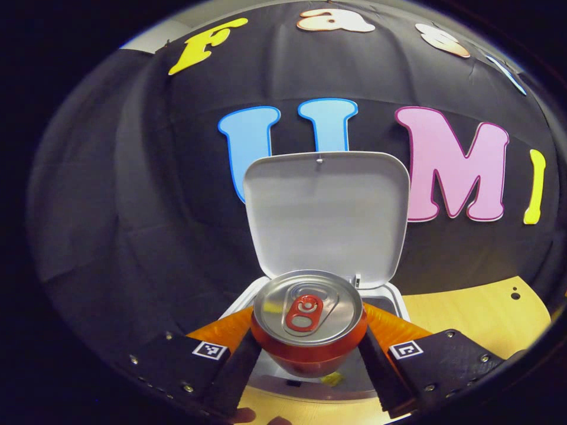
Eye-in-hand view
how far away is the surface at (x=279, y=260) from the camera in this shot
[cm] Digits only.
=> 25.9
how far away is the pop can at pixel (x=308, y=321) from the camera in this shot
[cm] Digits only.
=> 8.4
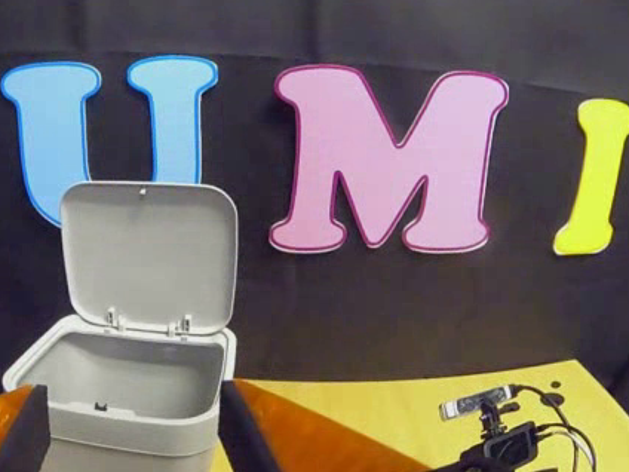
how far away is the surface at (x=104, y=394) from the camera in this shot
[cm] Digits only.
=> 57.8
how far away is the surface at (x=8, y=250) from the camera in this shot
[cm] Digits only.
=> 67.9
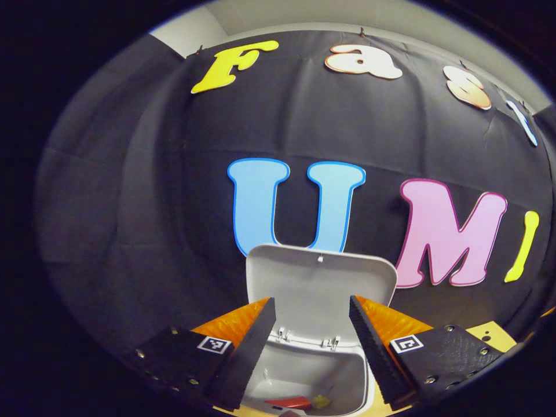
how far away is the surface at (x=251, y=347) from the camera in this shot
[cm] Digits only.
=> 7.9
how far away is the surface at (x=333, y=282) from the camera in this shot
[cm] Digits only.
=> 19.8
